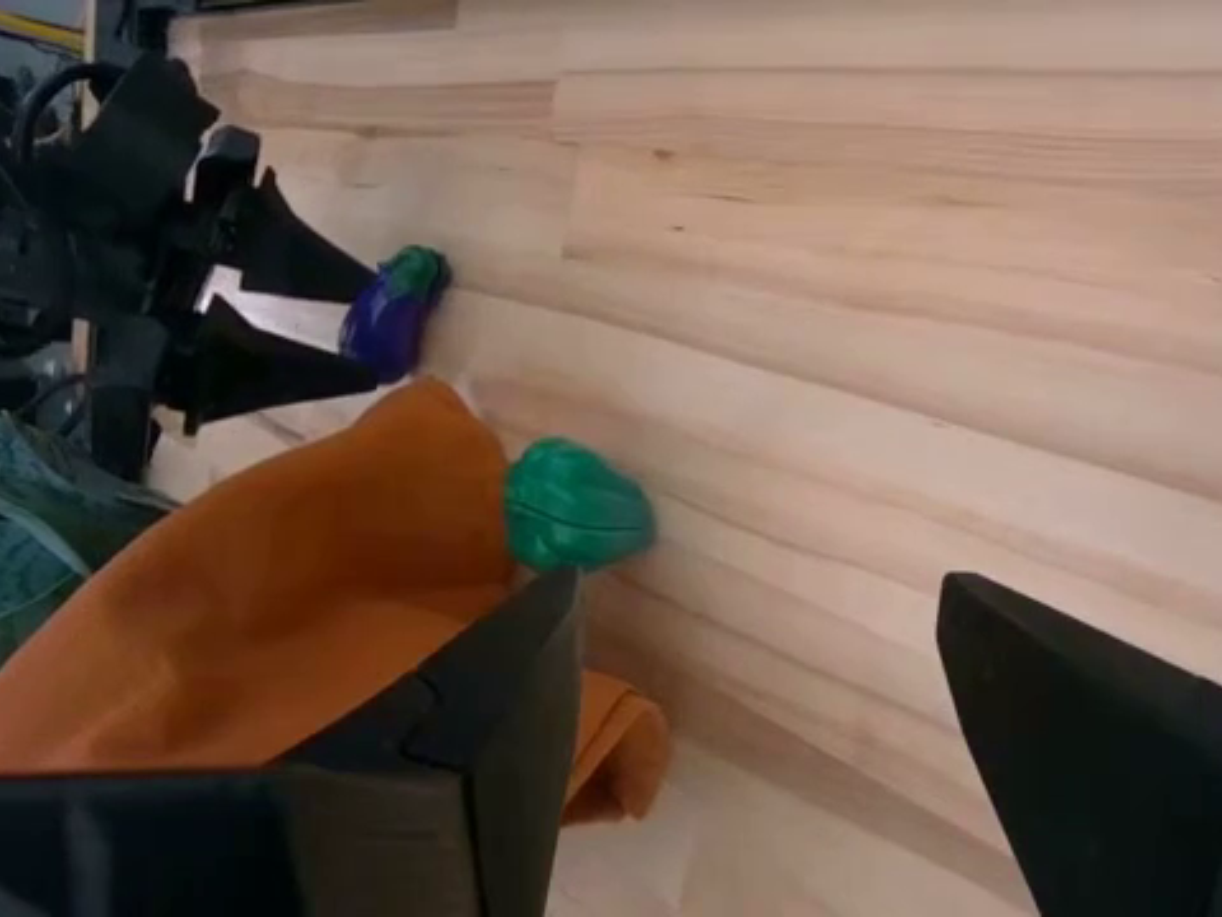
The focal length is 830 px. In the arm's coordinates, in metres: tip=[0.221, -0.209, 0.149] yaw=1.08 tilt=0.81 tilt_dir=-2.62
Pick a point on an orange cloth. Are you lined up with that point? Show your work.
Orange cloth: at (311, 576)
Going straight down, the gripper lands at: (1093, 553)
Error right in the image ≈ -0.213 m
Error up in the image ≈ -0.013 m
Image right, in the arm's axes = (cos(yaw), sin(yaw)) = (cos(1.08), sin(1.08)) = (0.471, 0.882)
Image up, in the arm's axes = (-sin(yaw), cos(yaw)) = (-0.882, 0.471)
Move = error right * image right + error up * image up = -0.213 * (0.471, 0.882) + (-0.013) * (-0.882, 0.471) = (-0.089, -0.194) m
Target = tip + move = (0.221, -0.209) + (-0.089, -0.194) = (0.132, -0.403) m
Length of the move = sqrt((-0.089)^2 + (-0.194)^2) = 0.213 m
Lined up (within 0.02 m)? 0.213 >= 0.02, so no
